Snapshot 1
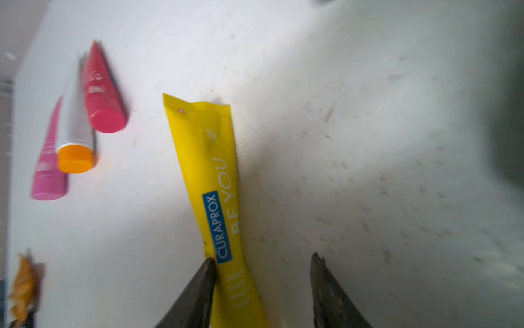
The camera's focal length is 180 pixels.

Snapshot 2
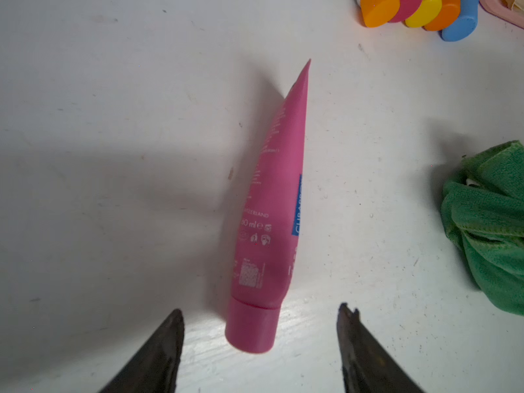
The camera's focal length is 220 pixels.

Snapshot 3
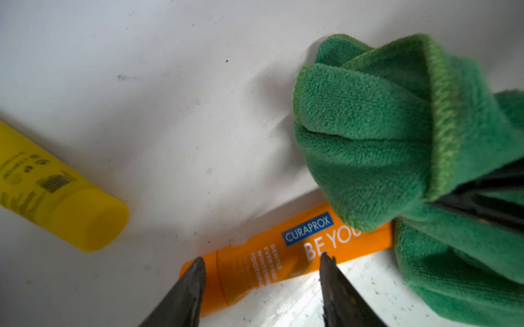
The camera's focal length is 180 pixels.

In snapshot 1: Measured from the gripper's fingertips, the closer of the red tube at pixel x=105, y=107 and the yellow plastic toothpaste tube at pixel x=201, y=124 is the yellow plastic toothpaste tube.
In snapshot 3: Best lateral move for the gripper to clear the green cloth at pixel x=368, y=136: left.
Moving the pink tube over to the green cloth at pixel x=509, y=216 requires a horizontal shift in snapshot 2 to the right.
